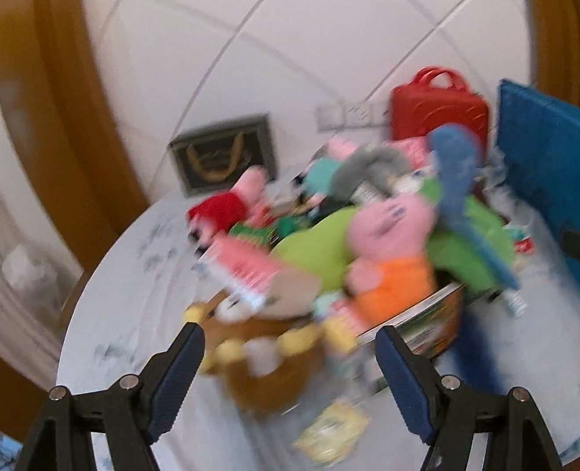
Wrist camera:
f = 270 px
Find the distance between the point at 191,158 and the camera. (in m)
That's 0.675 metres.

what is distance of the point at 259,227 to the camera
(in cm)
Approximately 48.7 centimetres.

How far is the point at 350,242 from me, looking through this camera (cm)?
It's about 34.0 centimetres away.

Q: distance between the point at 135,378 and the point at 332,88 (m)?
Best guess: 0.796 metres.

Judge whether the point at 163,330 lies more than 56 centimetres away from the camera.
no

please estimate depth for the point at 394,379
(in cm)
Depth: 8.6 centimetres.

